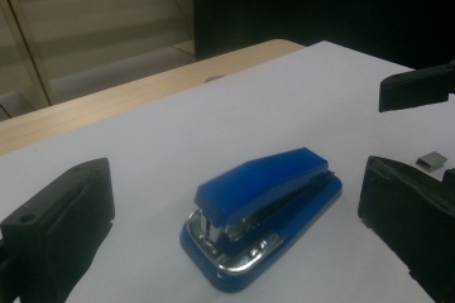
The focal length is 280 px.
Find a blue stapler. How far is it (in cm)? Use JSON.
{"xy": [260, 202], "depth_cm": 16.0}
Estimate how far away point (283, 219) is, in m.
0.190
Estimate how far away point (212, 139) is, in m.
0.278
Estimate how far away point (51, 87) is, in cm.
128.7
